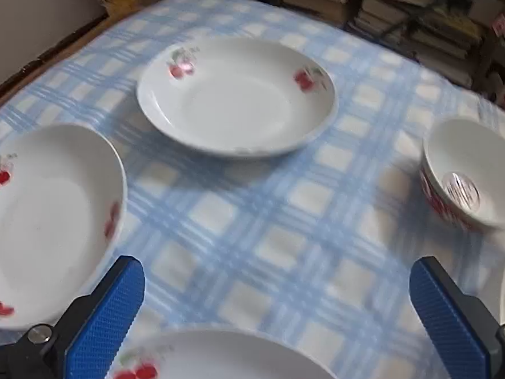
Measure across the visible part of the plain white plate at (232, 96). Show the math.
Actual size ≈ 18.3 cm
Opposite edges: (137, 97), (336, 97)
Size in the image = 336 − 137 = 199 px
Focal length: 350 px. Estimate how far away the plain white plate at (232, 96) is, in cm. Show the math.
Distance from the camera = focal length × actual size ÷ size in the image = 350 × 18.3 ÷ 199 = 32.2 cm
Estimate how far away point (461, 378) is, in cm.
6.6
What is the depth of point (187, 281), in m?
0.23
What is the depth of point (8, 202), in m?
0.25
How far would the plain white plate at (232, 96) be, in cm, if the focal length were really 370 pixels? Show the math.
Distance from the camera = focal length × actual size ÷ size in the image = 370 × 18.3 ÷ 199 = 34.0 cm
